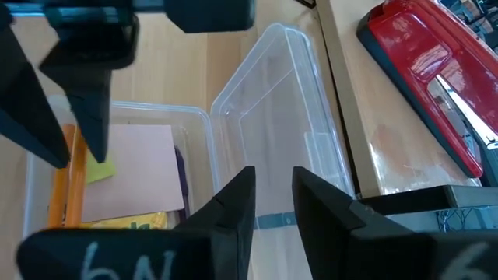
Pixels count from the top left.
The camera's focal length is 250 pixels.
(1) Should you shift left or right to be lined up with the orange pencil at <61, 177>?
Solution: left
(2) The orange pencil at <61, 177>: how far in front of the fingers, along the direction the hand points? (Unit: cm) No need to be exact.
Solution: 3 centimetres
